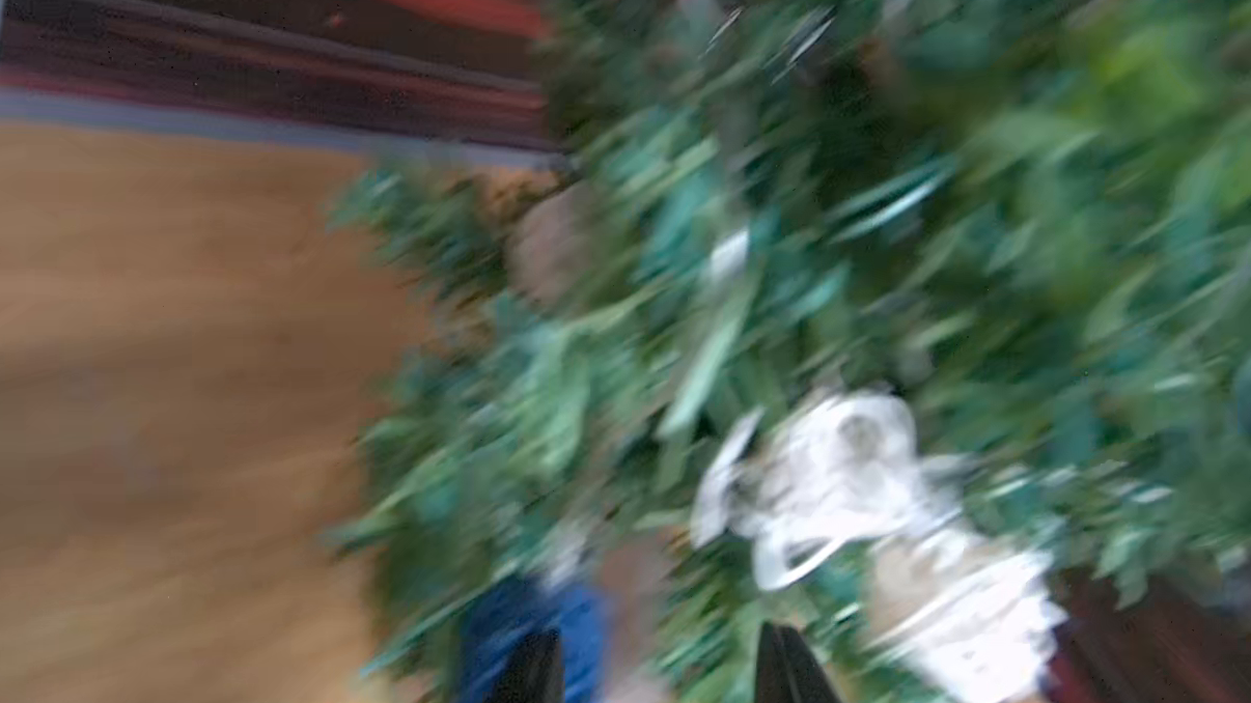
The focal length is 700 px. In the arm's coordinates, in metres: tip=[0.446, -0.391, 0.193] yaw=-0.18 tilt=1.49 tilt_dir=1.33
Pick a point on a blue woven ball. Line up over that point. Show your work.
Blue woven ball: at (516, 608)
Going straight down, the gripper lands: below the image
Gap right in the image ≈ -0.009 m
Gap up in the image ≈ 0.017 m
Image right, in the arm's axes = (cos(yaw), sin(yaw)) = (cos(-0.18), sin(-0.18)) = (0.984, -0.179)
Image up, in the arm's axes = (-sin(yaw), cos(yaw)) = (0.179, 0.984)
Move = gap right * image right + gap up * image up = -0.009 * (0.984, -0.179) + 0.017 * (0.179, 0.984) = (-0.006, 0.018) m
Target = tip + move = (0.446, -0.391) + (-0.006, 0.018) = (0.440, -0.373) m
Distance to move = sqrt((-0.006)^2 + 0.018^2) = 0.019 m
Lined up before moving (within 0.02 m)? 0.019 < 0.02, so yes
